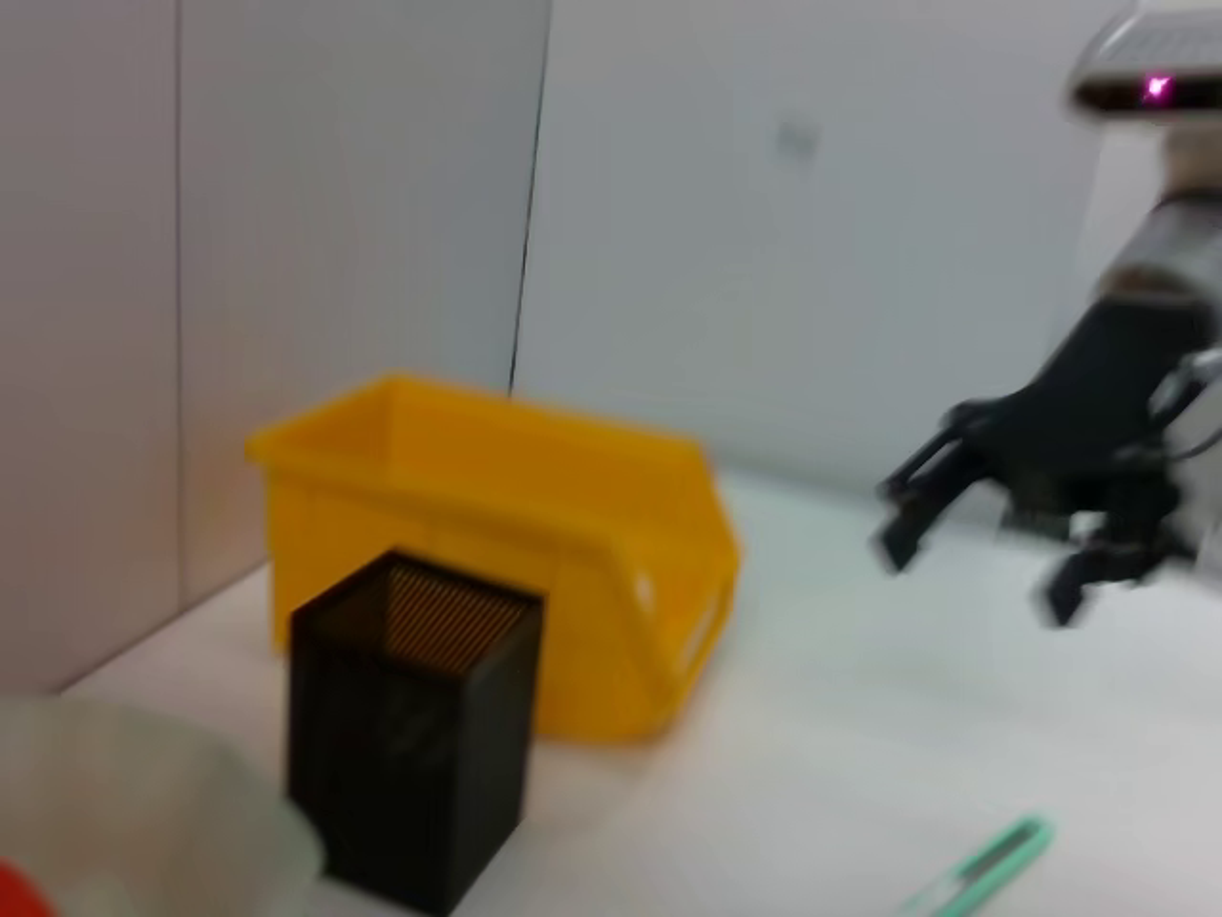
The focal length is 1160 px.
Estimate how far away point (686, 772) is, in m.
0.536
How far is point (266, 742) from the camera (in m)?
0.525
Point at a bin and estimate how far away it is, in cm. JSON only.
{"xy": [499, 514], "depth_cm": 50.2}
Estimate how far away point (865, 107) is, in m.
0.822
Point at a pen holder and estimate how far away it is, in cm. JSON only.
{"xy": [413, 728], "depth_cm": 40.8}
